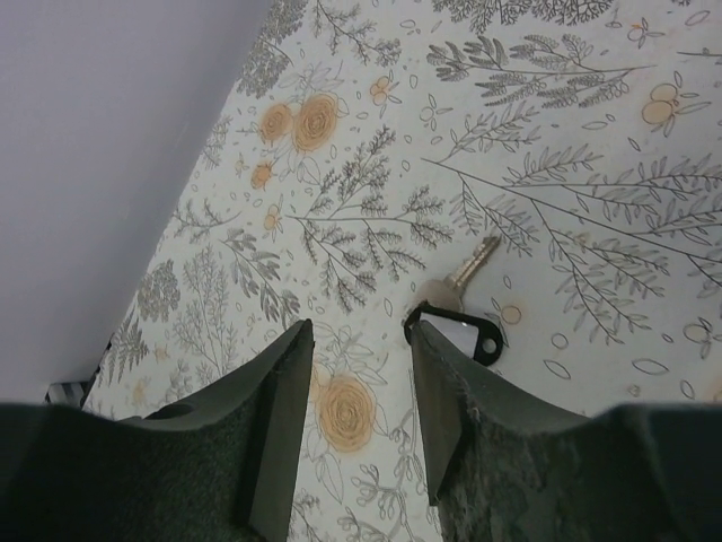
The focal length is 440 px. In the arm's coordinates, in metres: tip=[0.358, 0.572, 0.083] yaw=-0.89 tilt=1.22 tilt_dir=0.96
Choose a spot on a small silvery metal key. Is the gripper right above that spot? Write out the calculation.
Small silvery metal key: pixel (445, 294)
Spot straight below the gripper: (455, 347)
Gap right in the image ≈ -0.004 m
Gap up in the image ≈ 0.025 m
Image right, in the arm's axes = (cos(yaw), sin(yaw)) = (cos(-0.89), sin(-0.89)) = (0.629, -0.777)
Image up, in the arm's axes = (-sin(yaw), cos(yaw)) = (0.777, 0.629)
Move = gap right * image right + gap up * image up = -0.004 * (0.629, -0.777) + 0.025 * (0.777, 0.629) = (0.017, 0.019) m
Target = tip + move = (0.358, 0.572) + (0.017, 0.019) = (0.375, 0.591) m
Length of the move = sqrt(0.017^2 + 0.019^2) = 0.025 m
Lined up (within 0.02 m)? 0.025 >= 0.02, so no
